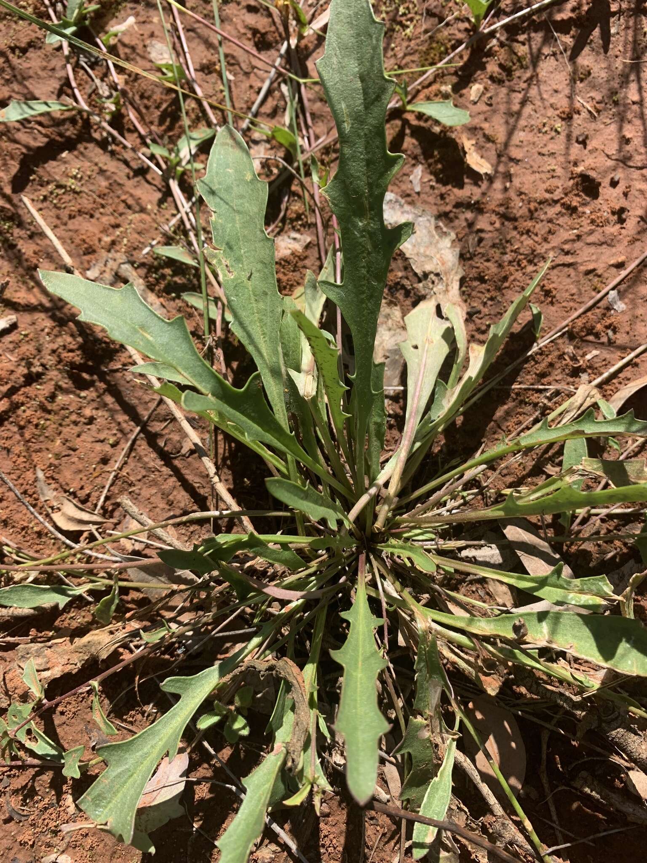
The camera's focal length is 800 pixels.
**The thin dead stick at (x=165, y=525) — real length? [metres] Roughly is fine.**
0.10

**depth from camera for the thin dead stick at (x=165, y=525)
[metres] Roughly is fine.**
0.30

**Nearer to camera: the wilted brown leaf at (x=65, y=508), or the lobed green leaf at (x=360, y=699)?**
lobed green leaf

